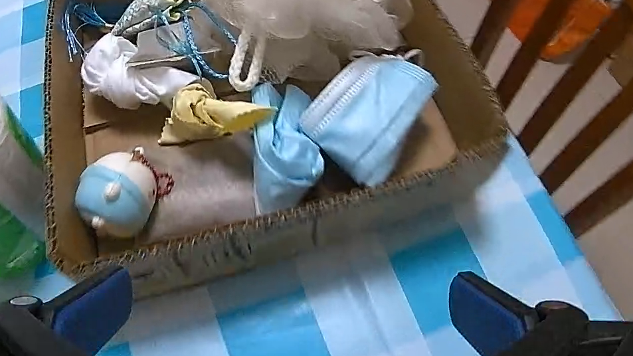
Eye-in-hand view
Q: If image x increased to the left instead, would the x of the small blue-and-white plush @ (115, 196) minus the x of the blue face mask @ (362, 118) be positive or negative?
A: positive
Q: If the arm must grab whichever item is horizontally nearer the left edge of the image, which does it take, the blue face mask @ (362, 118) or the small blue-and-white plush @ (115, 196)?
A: the small blue-and-white plush
